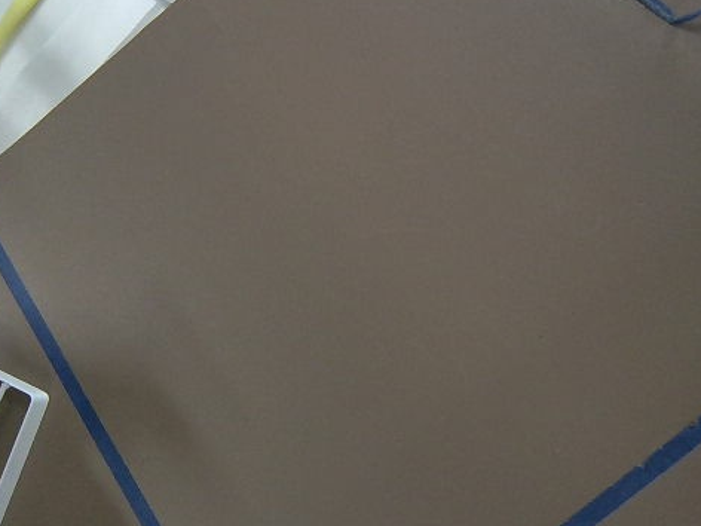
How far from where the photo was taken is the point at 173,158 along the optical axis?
1.442 ft

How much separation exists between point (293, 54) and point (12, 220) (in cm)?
21.6

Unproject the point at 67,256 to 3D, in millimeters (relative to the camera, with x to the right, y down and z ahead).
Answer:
(-180, -4, 449)

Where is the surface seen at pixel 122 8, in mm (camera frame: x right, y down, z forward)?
(-191, -214, 588)

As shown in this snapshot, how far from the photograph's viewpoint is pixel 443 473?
0.358 metres

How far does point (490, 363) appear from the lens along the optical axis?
1.185ft

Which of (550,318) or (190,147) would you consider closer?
(550,318)

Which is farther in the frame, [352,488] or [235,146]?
[235,146]

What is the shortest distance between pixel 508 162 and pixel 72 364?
289 millimetres

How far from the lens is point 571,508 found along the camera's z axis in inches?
13.29

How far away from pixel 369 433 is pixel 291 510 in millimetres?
60

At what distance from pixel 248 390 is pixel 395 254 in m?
0.114

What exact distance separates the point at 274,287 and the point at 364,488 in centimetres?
12.3

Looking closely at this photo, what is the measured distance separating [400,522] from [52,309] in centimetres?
25.2

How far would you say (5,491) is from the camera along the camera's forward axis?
1.404ft

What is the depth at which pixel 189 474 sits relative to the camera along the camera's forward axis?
39.8 centimetres

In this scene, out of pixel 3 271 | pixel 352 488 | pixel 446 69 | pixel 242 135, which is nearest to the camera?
pixel 352 488

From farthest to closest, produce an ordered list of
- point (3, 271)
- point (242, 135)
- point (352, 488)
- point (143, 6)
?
point (143, 6) → point (3, 271) → point (242, 135) → point (352, 488)

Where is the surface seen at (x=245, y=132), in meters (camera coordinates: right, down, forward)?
(-0.064, -0.080, 0.428)

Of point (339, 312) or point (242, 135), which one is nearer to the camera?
point (339, 312)

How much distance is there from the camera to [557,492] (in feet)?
1.118

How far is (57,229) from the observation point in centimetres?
45.4

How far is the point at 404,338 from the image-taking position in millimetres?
377
